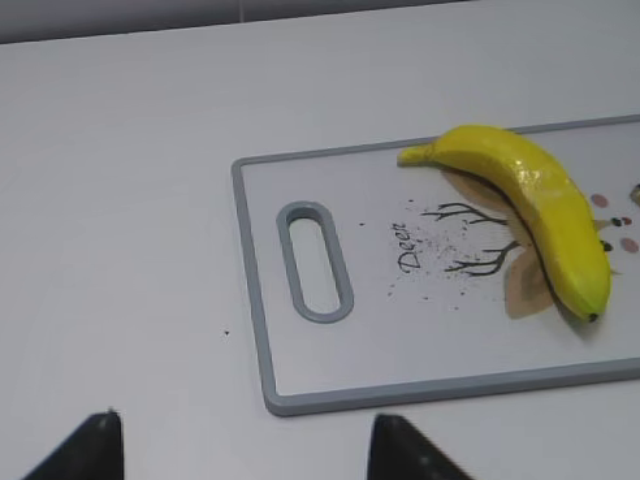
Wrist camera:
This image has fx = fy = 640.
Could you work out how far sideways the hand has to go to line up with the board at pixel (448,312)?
Right by 13.2 centimeters.
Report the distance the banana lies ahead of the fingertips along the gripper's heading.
31.9 centimeters.
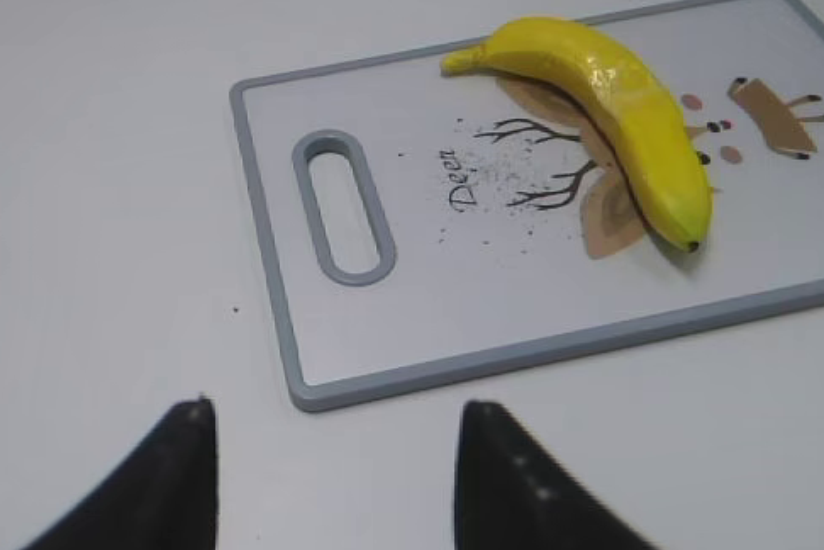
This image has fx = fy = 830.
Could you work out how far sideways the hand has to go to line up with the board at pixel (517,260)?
Right by 9.4 centimeters.
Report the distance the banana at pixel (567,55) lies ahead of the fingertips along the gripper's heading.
37.4 centimeters.
